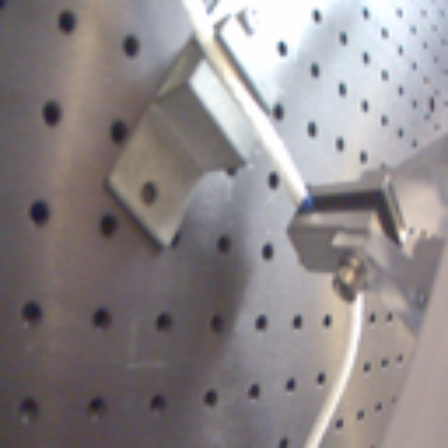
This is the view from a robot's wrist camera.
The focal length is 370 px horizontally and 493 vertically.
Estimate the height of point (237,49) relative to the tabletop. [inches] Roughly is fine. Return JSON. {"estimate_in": 1}
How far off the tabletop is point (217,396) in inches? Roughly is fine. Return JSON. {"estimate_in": 0}
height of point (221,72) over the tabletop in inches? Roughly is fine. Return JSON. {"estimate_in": 1}
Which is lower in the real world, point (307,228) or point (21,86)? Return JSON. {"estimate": "point (21,86)"}
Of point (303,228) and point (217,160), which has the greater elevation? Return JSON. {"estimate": "point (303,228)"}
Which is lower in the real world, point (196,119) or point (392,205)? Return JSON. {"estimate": "point (196,119)"}
